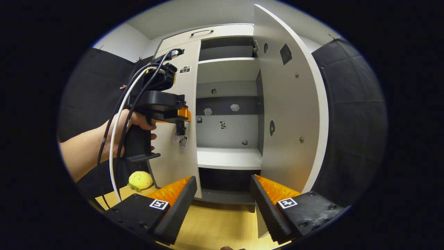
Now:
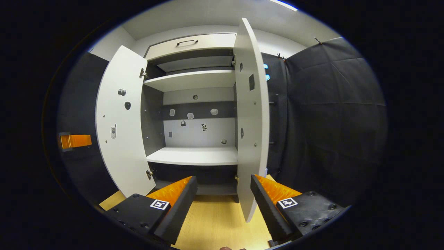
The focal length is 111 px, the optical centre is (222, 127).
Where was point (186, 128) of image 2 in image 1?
[202, 125]
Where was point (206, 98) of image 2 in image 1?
[226, 93]
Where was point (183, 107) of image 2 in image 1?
[200, 102]
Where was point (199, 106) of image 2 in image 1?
[218, 101]
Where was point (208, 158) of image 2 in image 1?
[225, 160]
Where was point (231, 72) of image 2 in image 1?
[254, 59]
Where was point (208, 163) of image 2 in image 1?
[225, 167]
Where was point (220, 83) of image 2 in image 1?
[241, 74]
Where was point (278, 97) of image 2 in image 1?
hidden
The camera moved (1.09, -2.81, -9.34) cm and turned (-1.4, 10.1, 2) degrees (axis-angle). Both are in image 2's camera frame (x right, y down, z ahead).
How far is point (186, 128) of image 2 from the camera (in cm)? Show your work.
In image 1: (202, 125)
Lens distortion: small
Corrected for the turn = (202, 125) rotated by (1.4, -10.1, -2) degrees = (181, 123)
Disparity in x = 181 − 186 = -5 px, too small to triangulate
Estimated depth ≈ 71.0 cm
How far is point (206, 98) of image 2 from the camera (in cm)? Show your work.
In image 1: (226, 93)
Lens distortion: too large to triangulate
Estimated depth ≈ 69.3 cm
